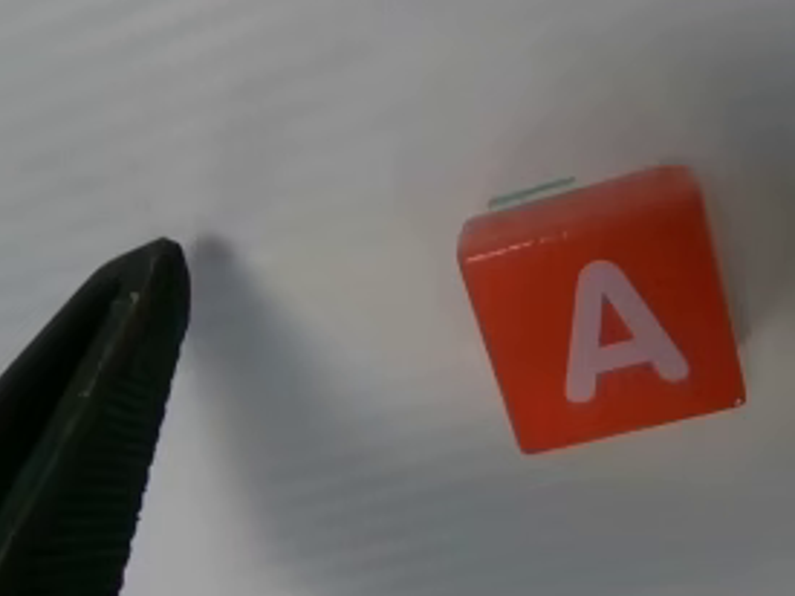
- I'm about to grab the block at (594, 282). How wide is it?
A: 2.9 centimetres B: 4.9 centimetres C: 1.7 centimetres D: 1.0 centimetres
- A
